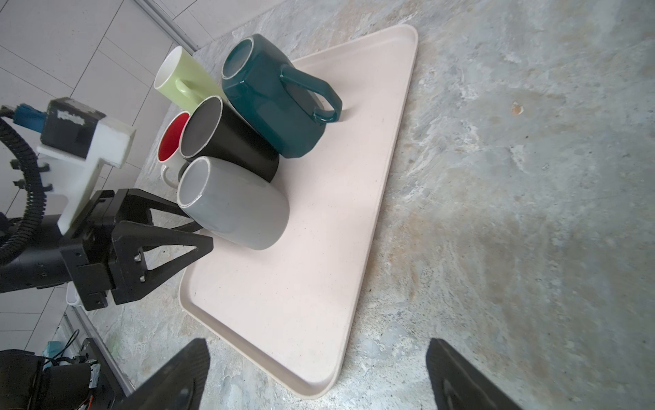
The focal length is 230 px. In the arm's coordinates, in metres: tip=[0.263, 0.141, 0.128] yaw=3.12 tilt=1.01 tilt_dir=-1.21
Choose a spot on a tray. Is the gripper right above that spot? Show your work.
Tray: at (276, 298)
Going straight down, the gripper lands at: (393, 341)
Gap right in the image: about -0.125 m
Gap up in the image: about 0.039 m
Image right, in the arm's axes = (cos(yaw), sin(yaw)) = (cos(3.12), sin(3.12)) = (-1.000, 0.022)
Image up, in the arm's axes = (-sin(yaw), cos(yaw)) = (-0.022, -1.000)
Move = gap right * image right + gap up * image up = -0.125 * (-1.000, 0.022) + 0.039 * (-0.022, -1.000) = (0.124, -0.042) m
New position = tip + move = (0.263, 0.141) + (0.124, -0.042) = (0.387, 0.099) m
Distance to move = sqrt(0.124^2 + (-0.042)^2) = 0.131 m
Lined up (within 0.02 m)? 0.131 >= 0.02, so no
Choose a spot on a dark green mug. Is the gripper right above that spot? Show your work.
Dark green mug: at (267, 89)
Going straight down, the gripper lands at: (393, 341)
Gap right in the image: about -0.074 m
Gap up in the image: about 0.218 m
Image right, in the arm's axes = (cos(yaw), sin(yaw)) = (cos(3.12), sin(3.12)) = (-1.000, 0.022)
Image up, in the arm's axes = (-sin(yaw), cos(yaw)) = (-0.022, -1.000)
Move = gap right * image right + gap up * image up = -0.074 * (-1.000, 0.022) + 0.218 * (-0.022, -1.000) = (0.069, -0.220) m
New position = tip + move = (0.263, 0.141) + (0.069, -0.220) = (0.332, -0.079) m
Distance to move = sqrt(0.069^2 + (-0.220)^2) = 0.231 m
Lined up (within 0.02 m)? 0.231 >= 0.02, so no
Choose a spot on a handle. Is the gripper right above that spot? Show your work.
Handle: at (292, 76)
Going straight down, the gripper lands at: (393, 341)
Gap right in the image: about -0.049 m
Gap up in the image: about 0.229 m
Image right, in the arm's axes = (cos(yaw), sin(yaw)) = (cos(3.12), sin(3.12)) = (-1.000, 0.022)
Image up, in the arm's axes = (-sin(yaw), cos(yaw)) = (-0.022, -1.000)
Move = gap right * image right + gap up * image up = -0.049 * (-1.000, 0.022) + 0.229 * (-0.022, -1.000) = (0.044, -0.230) m
New position = tip + move = (0.263, 0.141) + (0.044, -0.230) = (0.307, -0.089) m
Distance to move = sqrt(0.044^2 + (-0.230)^2) = 0.234 m
Lined up (within 0.02 m)? 0.234 >= 0.02, so no
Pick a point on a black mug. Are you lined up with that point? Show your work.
Black mug: at (217, 135)
Going straight down, the gripper lands at: (393, 341)
Gap right in the image: about -0.143 m
Gap up in the image: about 0.192 m
Image right, in the arm's axes = (cos(yaw), sin(yaw)) = (cos(3.12), sin(3.12)) = (-1.000, 0.022)
Image up, in the arm's axes = (-sin(yaw), cos(yaw)) = (-0.022, -1.000)
Move = gap right * image right + gap up * image up = -0.143 * (-1.000, 0.022) + 0.192 * (-0.022, -1.000) = (0.139, -0.195) m
New position = tip + move = (0.263, 0.141) + (0.139, -0.195) = (0.402, -0.054) m
Distance to move = sqrt(0.139^2 + (-0.195)^2) = 0.239 m
Lined up (within 0.02 m)? 0.239 >= 0.02, so no
